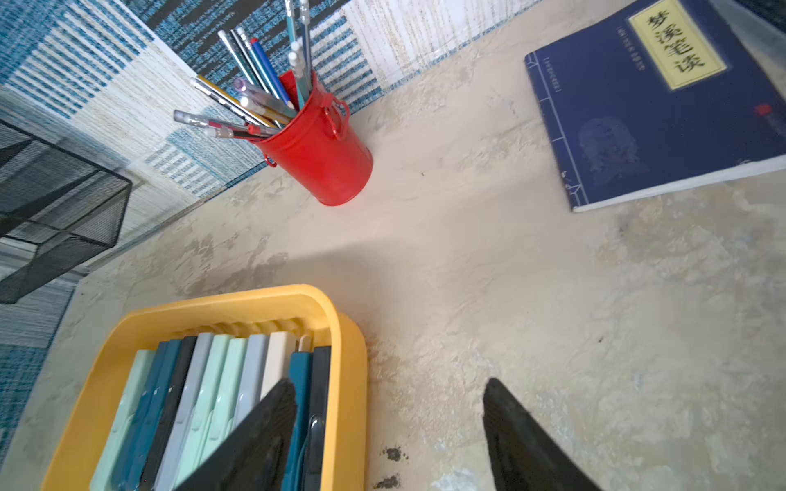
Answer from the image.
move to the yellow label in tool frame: right: 23.5 cm, up: 12.5 cm and forward: 21.1 cm
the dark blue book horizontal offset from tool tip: right: 19.7 cm
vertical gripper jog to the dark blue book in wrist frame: up: 6.7 cm
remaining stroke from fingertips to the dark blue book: 17.3 cm
